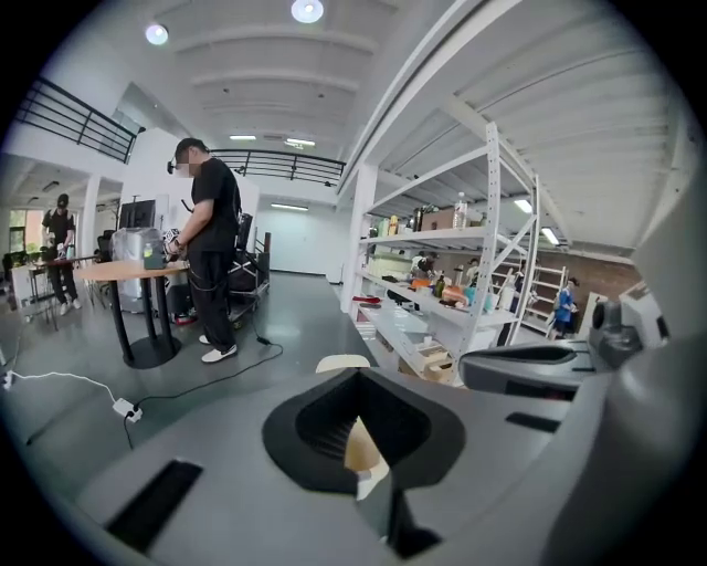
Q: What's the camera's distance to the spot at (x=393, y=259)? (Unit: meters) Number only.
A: 1.66
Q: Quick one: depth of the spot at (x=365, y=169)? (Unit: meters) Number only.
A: 2.18
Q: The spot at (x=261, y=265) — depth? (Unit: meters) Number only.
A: 2.45
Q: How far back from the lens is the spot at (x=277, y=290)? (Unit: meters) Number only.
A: 3.35
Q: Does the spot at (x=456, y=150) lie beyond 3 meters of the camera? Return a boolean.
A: false
